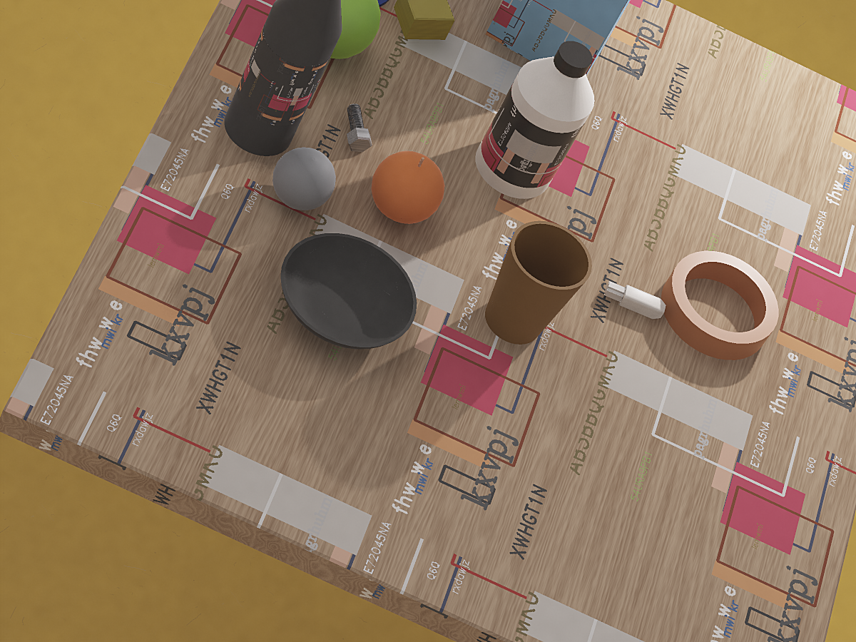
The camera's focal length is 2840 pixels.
Prompt: Does the gap between the lens and the plug at [636, 300] exceed 4m?
Response: No

Prompt: Estimate how far from the lens the bottle at [537, 123] is.
Response: About 2.4m

Prompt: Tell me how far into the scene the bowl at [348, 291] sits, measured from the camera.
Response: About 2.3m

Prompt: Which object lies further away from the lens, the ball at [304, 178] or pixel [10, 148]?
Response: Pixel [10, 148]

Prompt: Which one is more distant from the lens: pixel [381, 248] or pixel [178, 565]?
Response: Pixel [178, 565]

